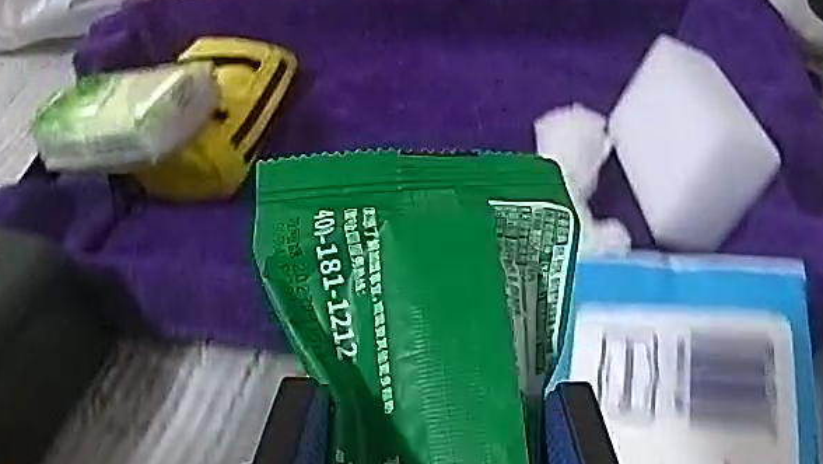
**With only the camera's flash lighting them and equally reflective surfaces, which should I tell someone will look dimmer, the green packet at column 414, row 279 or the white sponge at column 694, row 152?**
the white sponge

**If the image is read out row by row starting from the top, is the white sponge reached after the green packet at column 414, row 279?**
no

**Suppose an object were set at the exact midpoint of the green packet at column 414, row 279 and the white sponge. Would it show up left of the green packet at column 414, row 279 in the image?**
no

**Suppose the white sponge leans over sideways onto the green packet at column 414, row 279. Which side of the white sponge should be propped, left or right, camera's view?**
left

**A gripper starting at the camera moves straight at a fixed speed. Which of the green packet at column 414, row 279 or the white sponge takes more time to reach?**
the white sponge

